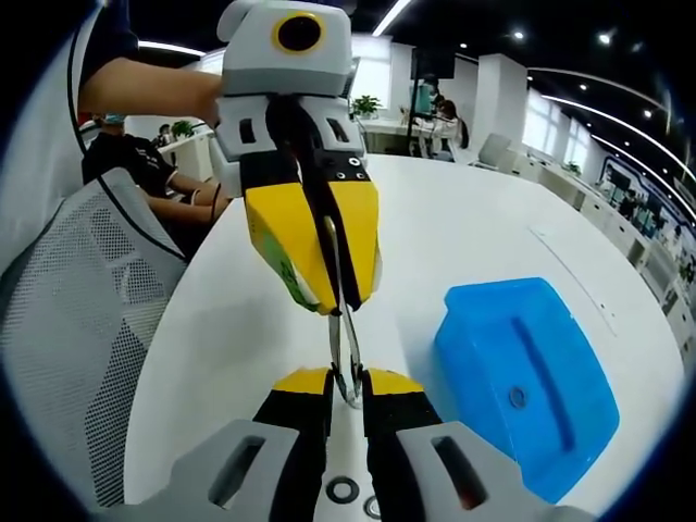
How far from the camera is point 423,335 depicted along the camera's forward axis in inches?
7.04

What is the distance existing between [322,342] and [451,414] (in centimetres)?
11.2

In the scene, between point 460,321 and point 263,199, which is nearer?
point 263,199

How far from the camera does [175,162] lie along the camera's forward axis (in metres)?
2.219

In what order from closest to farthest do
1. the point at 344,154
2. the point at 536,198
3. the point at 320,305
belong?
the point at 320,305, the point at 344,154, the point at 536,198

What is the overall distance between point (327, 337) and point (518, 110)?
4793 mm

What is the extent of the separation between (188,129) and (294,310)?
3.915 metres

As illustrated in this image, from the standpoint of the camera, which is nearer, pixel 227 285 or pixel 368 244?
pixel 368 244

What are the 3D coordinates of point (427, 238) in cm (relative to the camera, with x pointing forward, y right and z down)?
(29.6, 10.4, -3.7)

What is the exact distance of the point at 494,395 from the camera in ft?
0.297

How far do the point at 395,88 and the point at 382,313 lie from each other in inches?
175.46

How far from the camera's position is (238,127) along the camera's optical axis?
0.279ft

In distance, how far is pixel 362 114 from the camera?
2.574 meters

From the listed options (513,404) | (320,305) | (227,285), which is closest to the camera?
(320,305)

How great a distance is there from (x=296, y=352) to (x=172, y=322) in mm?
129

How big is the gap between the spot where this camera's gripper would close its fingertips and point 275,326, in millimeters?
85

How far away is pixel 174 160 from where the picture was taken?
218.7 cm

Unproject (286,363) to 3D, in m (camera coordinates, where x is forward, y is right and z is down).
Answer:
(0.153, -0.047, 0.071)

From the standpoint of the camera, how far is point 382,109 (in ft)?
11.178

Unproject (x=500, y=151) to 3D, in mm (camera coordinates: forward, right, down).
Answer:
(1801, 1564, -1194)

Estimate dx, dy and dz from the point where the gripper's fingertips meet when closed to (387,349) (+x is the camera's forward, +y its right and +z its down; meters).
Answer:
(0.043, 0.025, 0.003)

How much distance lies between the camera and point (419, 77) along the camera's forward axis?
1367 millimetres

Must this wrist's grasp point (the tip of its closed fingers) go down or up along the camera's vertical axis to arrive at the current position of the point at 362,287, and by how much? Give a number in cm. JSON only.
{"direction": "up", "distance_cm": 5.5}

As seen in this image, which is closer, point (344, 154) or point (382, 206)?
point (344, 154)

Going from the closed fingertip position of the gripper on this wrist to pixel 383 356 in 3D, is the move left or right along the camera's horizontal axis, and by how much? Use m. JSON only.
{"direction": "right", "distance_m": 0.021}

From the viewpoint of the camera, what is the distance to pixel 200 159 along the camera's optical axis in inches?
94.71

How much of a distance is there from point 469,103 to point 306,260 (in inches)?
197.36
